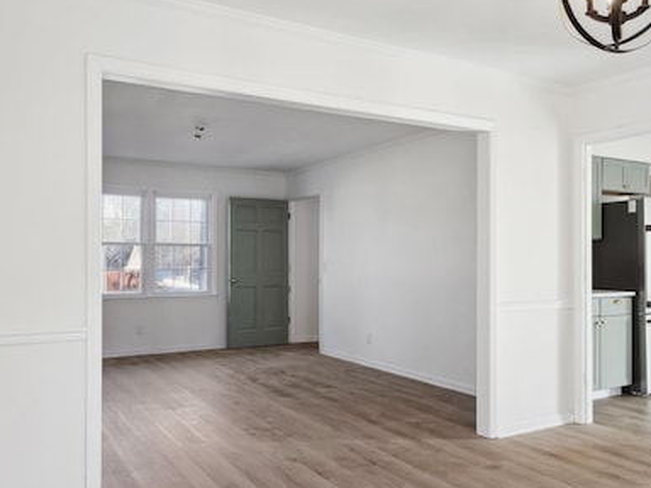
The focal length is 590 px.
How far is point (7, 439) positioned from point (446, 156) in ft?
15.0

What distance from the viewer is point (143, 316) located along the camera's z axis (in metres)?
8.01

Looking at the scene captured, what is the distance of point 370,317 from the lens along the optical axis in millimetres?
7111

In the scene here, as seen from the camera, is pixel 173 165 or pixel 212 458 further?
pixel 173 165

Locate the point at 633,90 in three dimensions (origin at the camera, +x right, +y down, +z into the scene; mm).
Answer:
(2221, -1101, 4282)

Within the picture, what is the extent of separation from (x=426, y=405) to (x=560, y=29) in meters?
3.17

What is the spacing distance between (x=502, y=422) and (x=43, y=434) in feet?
9.91

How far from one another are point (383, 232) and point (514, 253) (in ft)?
8.67

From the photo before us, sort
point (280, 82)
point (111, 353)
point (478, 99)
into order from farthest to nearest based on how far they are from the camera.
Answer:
point (111, 353)
point (478, 99)
point (280, 82)

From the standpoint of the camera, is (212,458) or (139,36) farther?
(212,458)

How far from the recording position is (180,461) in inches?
146

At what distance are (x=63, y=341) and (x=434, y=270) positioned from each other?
13.4 ft

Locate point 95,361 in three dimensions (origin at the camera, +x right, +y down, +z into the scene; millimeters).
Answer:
(-1109, 573, 2867)

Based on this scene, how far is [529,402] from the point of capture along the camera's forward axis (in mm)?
4381

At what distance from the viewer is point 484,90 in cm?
426

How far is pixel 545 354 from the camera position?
4477 mm

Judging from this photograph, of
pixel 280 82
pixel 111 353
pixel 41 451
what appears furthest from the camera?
pixel 111 353

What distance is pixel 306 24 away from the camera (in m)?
3.48

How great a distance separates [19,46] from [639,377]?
5524 millimetres

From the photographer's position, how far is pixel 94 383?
9.39 ft

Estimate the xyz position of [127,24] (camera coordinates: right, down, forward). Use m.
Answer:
(-0.98, -1.09, 3.02)

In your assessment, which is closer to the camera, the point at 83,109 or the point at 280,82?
the point at 83,109

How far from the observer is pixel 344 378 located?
632 cm
